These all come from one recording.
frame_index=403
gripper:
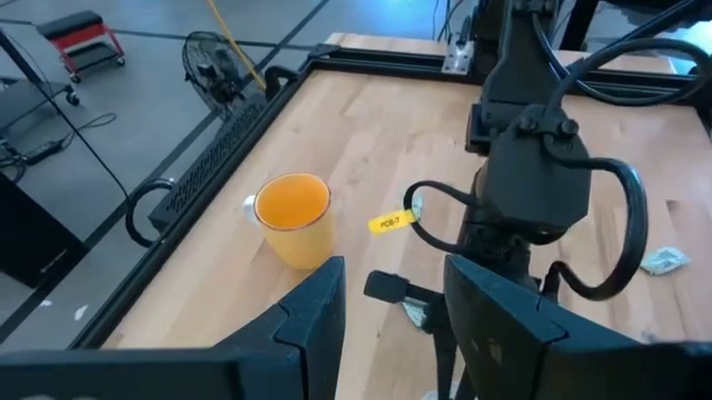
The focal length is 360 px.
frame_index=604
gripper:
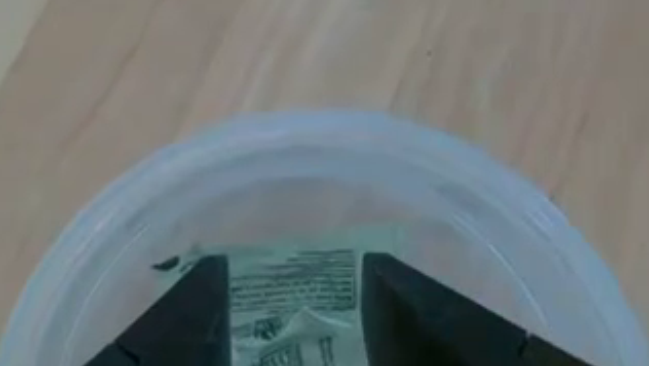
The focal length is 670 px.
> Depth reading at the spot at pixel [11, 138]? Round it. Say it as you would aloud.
sixteen centimetres
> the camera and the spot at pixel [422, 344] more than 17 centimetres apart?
nope
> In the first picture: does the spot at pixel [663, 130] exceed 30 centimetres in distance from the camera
yep
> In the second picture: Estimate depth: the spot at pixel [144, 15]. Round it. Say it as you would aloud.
seventeen centimetres
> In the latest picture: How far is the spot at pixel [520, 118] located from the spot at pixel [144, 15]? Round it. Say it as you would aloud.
ten centimetres
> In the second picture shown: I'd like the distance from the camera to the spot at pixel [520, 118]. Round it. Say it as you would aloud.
eighteen centimetres
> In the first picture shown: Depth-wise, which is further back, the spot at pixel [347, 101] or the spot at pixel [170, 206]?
the spot at pixel [170, 206]
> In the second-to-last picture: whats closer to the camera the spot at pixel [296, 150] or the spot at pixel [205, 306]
the spot at pixel [205, 306]
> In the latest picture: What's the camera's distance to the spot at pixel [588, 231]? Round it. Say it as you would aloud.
seventeen centimetres
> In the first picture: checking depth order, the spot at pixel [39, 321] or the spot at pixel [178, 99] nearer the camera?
the spot at pixel [39, 321]
